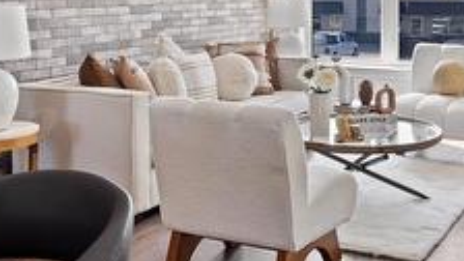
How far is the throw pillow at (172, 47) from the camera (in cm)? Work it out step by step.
Endpoints: (158, 34), (181, 60)
Actual span ~ 25.0 cm
Apparent span = sqrt((181 - 158)**2 + (60 - 34)**2) = 35 px
Focal length ~ 750 px
Distance from the camera = focal length * actual span / apparent span = 750 * 25.0 / 35 = 535.7 cm
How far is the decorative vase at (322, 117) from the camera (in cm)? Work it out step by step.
Endpoints: (321, 91), (319, 138)
Actual span ~ 27.4 cm
Apparent span = sqrt((321 - 319)**2 + (138 - 91)**2) = 47 px
Distance from the camera = focal length * actual span / apparent span = 750 * 27.4 / 47 = 437.2 cm
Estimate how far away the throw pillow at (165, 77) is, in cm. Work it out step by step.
Endpoints: (150, 61), (188, 96)
Actual span ~ 32.4 cm
Apparent span = sqrt((188 - 150)**2 + (96 - 61)**2) = 52 px
Distance from the camera = focal length * actual span / apparent span = 750 * 32.4 / 52 = 467.3 cm
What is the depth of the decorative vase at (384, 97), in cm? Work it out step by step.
Endpoints: (385, 84), (385, 113)
Actual span ~ 20.0 cm
Apparent span = 113 - 84 = 29 px
Distance from the camera = focal length * actual span / apparent span = 750 * 20.0 / 29 = 517.2 cm
